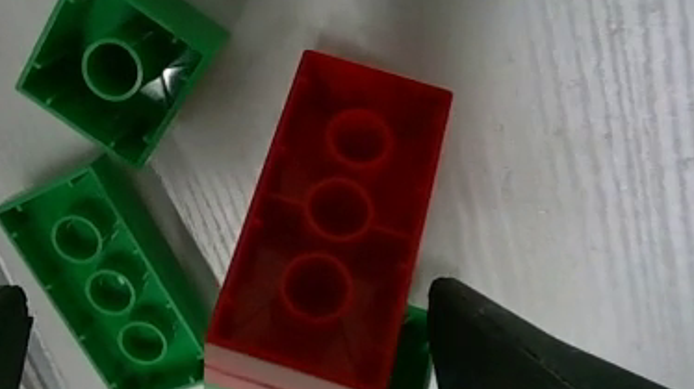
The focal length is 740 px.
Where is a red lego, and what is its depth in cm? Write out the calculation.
Location: (308, 313)
Endpoints: (249, 207), (414, 257)
Size in pixels = √((414 - 249)² + (257 - 207)²) = 172 px
Physical size ≈ 3.1 cm
Depth = focal length · physical size / size in pixels = 740 · 3.1 / 172 = 13.3 cm
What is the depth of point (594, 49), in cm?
14.8
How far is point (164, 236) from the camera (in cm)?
18.5
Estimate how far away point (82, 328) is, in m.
0.188
